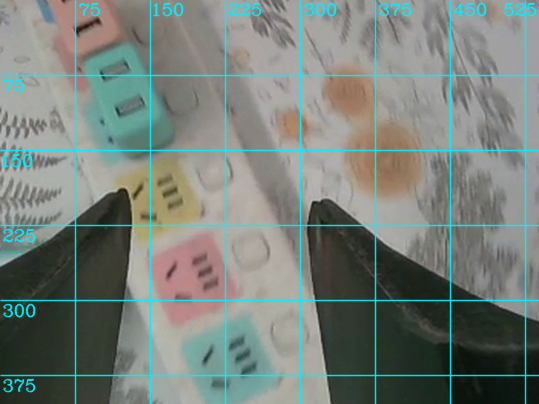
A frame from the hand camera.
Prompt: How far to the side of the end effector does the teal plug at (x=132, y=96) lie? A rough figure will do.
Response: 4 cm left.

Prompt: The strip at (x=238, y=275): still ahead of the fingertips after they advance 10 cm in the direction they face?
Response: No.

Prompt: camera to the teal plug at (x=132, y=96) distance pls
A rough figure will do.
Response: 26 cm.

